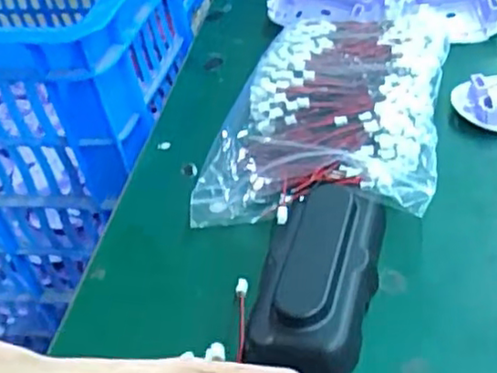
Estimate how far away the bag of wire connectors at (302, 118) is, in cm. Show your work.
Edges: (195, 184), (437, 184)
Real size ≈ 15.3 cm
Size in pixels = 437 − 195 = 242 px
Focal length ≈ 650 px
Depth = focal length × real size / size in pixels = 650 × 15.3 / 242 = 41.1 cm
